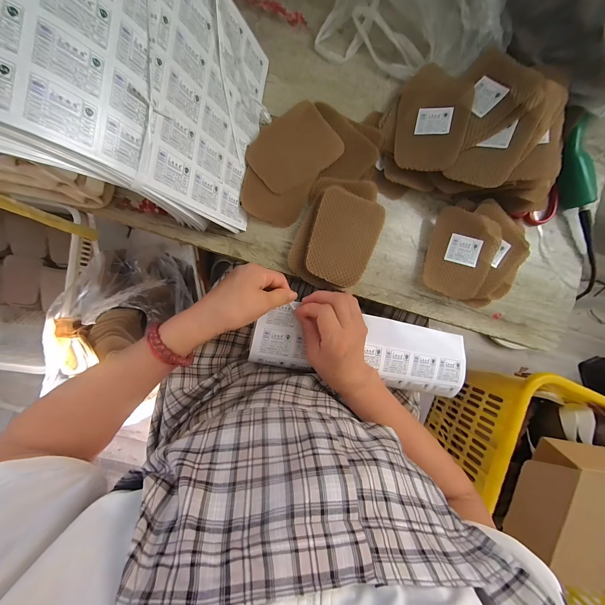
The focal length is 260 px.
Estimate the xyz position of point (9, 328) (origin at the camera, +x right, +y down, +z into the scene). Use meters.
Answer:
(-0.988, 0.089, 0.884)

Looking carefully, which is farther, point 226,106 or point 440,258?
point 440,258

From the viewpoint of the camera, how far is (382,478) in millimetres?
212

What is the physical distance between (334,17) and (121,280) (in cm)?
65.4

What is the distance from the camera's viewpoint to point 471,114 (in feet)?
1.193

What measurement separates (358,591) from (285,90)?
552 millimetres

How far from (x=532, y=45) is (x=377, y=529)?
625 millimetres

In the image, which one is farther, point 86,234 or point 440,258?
point 86,234

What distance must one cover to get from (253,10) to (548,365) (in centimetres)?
142.1

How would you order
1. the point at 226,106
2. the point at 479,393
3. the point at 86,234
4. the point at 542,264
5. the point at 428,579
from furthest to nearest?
the point at 479,393, the point at 86,234, the point at 542,264, the point at 226,106, the point at 428,579

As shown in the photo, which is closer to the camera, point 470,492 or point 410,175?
point 470,492

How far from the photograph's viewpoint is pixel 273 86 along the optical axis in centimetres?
39.2

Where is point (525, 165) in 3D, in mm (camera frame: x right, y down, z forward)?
(294, -180, 346)

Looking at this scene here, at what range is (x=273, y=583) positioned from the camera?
14.3 cm

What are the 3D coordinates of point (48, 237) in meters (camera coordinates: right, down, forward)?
(-0.715, -0.183, 0.738)

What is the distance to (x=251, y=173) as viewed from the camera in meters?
0.364

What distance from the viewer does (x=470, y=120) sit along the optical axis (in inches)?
14.31

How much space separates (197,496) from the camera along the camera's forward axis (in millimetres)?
173

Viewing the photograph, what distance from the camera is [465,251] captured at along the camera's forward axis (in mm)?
394

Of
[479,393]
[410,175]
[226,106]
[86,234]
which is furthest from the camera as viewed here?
[479,393]

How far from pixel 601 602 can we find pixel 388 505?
3.631ft

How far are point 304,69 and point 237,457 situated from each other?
524 millimetres

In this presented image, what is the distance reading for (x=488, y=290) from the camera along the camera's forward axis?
398 millimetres
